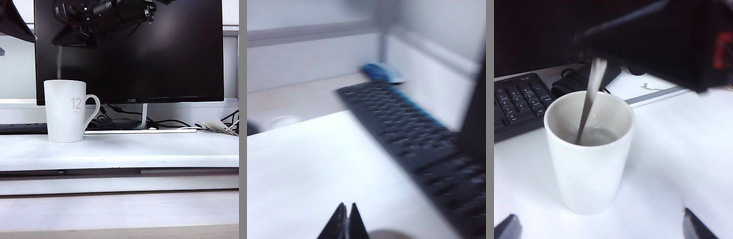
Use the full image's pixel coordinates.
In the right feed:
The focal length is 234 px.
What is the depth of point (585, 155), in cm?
18.7
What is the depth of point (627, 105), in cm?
23.0
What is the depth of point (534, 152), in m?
0.331
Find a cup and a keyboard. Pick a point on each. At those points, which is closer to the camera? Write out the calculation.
Cup: pixel (589, 150), depth: about 18.3 cm
Keyboard: pixel (500, 109), depth: about 34.4 cm
Comparison: 18.3 < 34.4
Closer: cup
